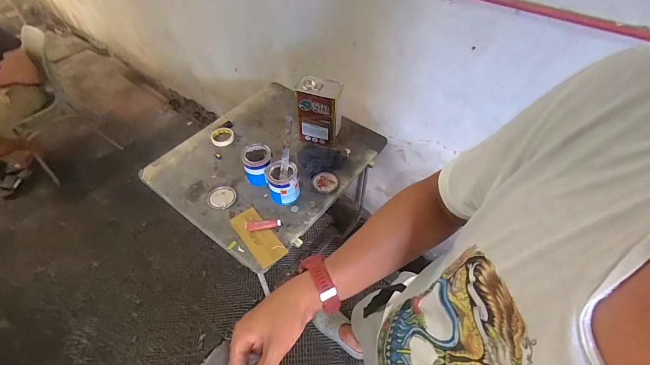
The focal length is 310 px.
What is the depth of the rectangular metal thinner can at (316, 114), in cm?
125.3
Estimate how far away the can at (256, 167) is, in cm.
115.0
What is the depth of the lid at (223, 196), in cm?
113.8
